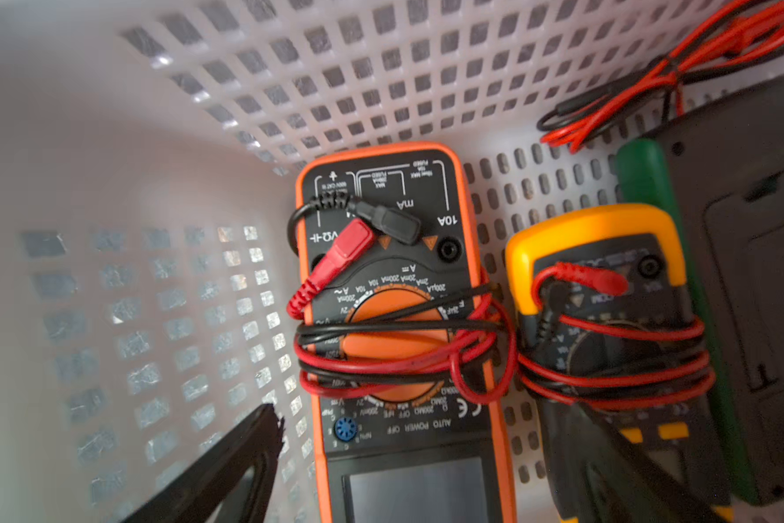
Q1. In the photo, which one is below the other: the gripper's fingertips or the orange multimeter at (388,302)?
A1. The gripper's fingertips.

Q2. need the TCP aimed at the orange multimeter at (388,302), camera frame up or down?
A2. Up.

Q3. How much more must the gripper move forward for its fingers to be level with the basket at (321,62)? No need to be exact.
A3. About 5 cm.

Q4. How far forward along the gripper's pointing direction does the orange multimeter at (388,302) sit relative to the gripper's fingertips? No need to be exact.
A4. About 3 cm.

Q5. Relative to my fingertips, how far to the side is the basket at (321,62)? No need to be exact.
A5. Left by 3 cm.

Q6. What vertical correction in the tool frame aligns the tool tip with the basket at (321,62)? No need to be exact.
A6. Up by 10 cm.

